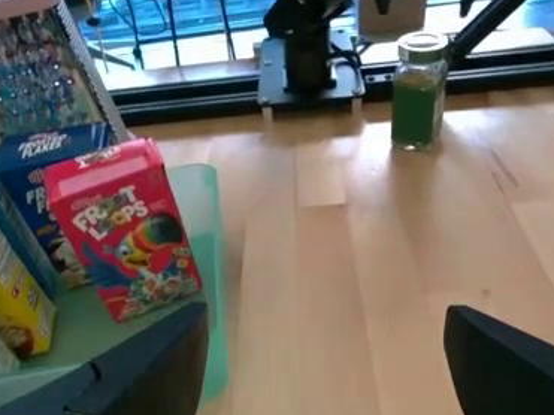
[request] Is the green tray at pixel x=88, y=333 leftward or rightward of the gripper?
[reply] left
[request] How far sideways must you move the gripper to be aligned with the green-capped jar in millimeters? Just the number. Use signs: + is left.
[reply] -121
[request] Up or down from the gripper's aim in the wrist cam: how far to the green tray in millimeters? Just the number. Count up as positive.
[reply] -137
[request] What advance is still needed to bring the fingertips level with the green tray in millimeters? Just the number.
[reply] 225
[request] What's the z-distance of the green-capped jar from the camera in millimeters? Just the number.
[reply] 449
